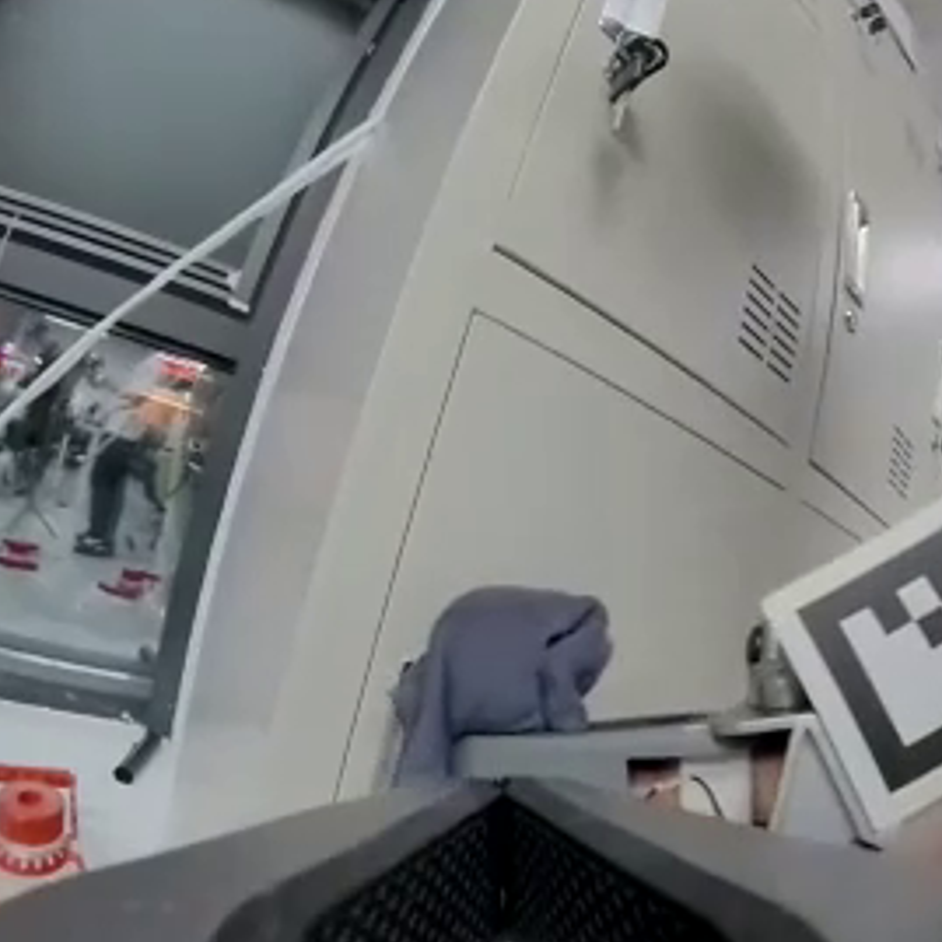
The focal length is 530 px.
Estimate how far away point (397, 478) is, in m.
0.203
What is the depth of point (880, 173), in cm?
44.0
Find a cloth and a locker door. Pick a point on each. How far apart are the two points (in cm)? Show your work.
Cloth: pixel (495, 663), depth ≈ 17.9 cm
Locker door: pixel (691, 211), depth ≈ 27.9 cm
Difference in the image plane ≈ 25.8 cm
Depth difference = 27.9 - 17.9 = 10.0 cm
Straight-line distance = √(difference in the image plane² + depth difference²) = √(25.8² + 10.0²) = 27.7 cm
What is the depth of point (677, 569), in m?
0.296
